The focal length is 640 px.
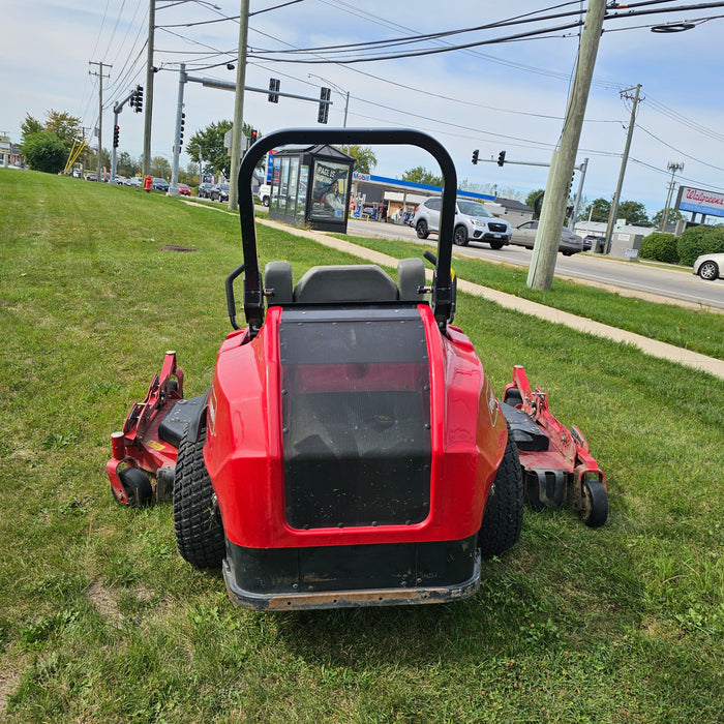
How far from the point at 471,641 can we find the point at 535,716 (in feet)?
1.19

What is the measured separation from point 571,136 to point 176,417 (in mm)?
9448

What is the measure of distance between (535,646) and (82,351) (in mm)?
4678

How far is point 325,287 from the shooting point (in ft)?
9.26

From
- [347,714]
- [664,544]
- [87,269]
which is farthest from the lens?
[87,269]

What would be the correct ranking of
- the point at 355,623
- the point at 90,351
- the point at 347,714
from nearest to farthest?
the point at 347,714 < the point at 355,623 < the point at 90,351

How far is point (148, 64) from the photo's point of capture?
128 ft

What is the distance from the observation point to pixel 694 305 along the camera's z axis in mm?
12742

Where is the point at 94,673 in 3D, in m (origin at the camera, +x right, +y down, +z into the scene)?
(-0.92, 1.07, 2.19)

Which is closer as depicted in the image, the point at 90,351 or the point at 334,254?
the point at 90,351

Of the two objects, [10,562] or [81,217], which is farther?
[81,217]

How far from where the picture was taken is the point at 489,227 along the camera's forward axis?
73.6ft

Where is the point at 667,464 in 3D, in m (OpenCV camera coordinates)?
(1.99, 0.67, 4.17)

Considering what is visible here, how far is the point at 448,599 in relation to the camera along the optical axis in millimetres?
2178

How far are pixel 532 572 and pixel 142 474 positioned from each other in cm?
197

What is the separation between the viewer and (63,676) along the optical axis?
2.17m

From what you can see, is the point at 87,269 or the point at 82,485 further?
the point at 87,269

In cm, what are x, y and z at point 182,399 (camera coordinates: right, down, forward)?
(-119, 25, 423)

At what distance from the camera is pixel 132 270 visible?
9.70 metres

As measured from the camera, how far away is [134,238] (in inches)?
538

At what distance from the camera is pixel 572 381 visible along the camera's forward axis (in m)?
5.90

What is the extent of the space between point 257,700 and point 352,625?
49cm

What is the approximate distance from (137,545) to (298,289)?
1.40 m
